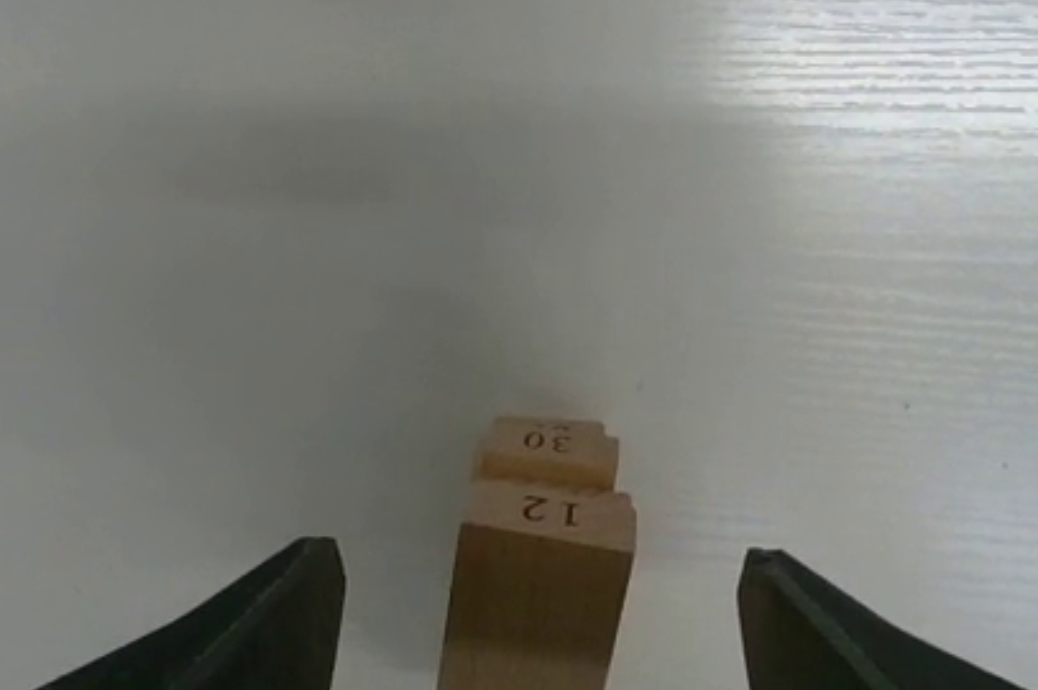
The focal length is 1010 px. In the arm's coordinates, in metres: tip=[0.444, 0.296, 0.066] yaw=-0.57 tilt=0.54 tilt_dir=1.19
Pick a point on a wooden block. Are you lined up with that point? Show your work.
Wooden block: at (545, 553)
Spot straight below the gripper: (531, 570)
Gap right in the picture ≈ 0.001 m
Gap up in the picture ≈ 0.003 m
Picture right, in the arm's axes = (cos(yaw), sin(yaw)) = (cos(-0.57), sin(-0.57)) = (0.842, -0.540)
Picture up, in the arm's axes = (-sin(yaw), cos(yaw)) = (0.540, 0.842)
Move = gap right · picture right + gap up · picture up = 0.001 · (0.842, -0.540) + 0.003 · (0.540, 0.842) = (0.002, 0.002) m
Goal = tip + move = (0.444, 0.296) + (0.002, 0.002) = (0.446, 0.298) m
Distance to move = √(0.002² + 0.002²) = 0.003 m
Lined up (within 0.02 m)? 0.003 < 0.02, so yes
